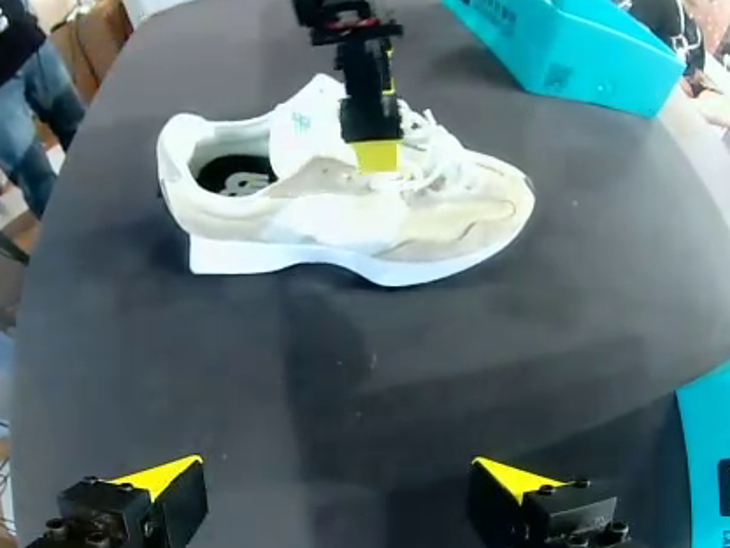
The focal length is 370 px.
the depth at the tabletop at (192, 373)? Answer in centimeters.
Roughly 24.7 cm.
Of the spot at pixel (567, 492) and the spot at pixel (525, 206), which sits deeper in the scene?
The spot at pixel (525, 206).
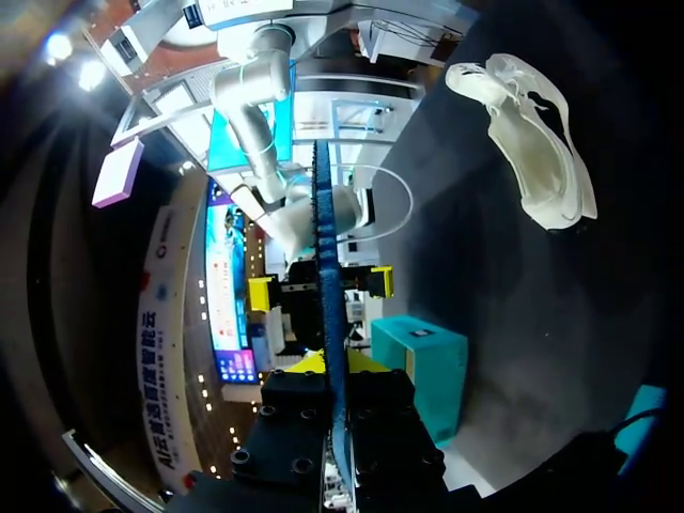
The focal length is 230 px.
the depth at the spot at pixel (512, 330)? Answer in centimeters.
Roughly 29.6 cm.
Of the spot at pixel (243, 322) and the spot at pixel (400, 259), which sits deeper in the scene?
The spot at pixel (243, 322).
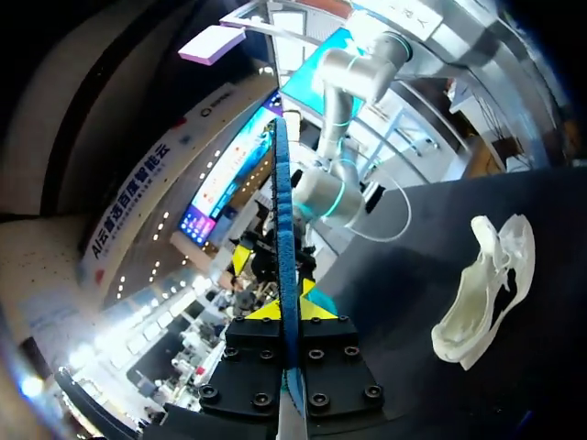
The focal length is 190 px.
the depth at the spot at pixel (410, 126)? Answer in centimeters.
Roughly 231.0 cm.
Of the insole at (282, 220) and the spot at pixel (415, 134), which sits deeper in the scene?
The spot at pixel (415, 134).
